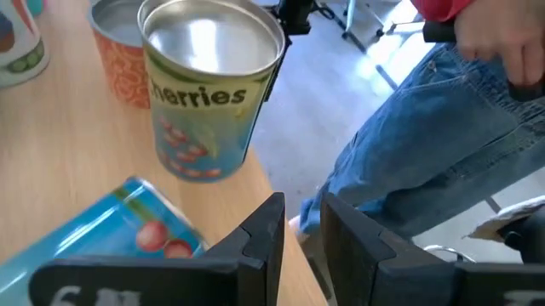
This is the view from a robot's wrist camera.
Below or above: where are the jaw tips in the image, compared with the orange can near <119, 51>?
The jaw tips appear below the orange can near <119, 51> in the image.

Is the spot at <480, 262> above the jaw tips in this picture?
No.

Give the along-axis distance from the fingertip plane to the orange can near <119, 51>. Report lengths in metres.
Around 0.083 metres forward.

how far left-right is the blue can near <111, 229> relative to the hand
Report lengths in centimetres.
About 7.1 centimetres left, I think.

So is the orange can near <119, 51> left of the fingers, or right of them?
From what I can see, left.

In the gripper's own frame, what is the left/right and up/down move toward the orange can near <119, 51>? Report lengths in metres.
It's 0.106 metres left and 0.058 metres up.

